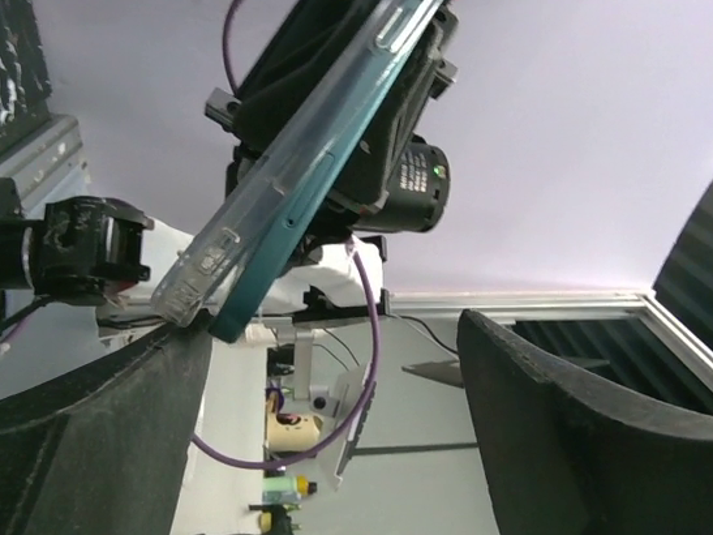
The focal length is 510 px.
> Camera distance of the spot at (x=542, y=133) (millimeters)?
719
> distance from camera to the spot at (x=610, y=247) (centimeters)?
85
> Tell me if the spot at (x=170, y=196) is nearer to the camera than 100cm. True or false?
true
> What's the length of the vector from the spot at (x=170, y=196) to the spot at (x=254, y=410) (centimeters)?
227
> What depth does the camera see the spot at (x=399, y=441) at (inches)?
117
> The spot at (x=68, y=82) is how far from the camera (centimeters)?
62
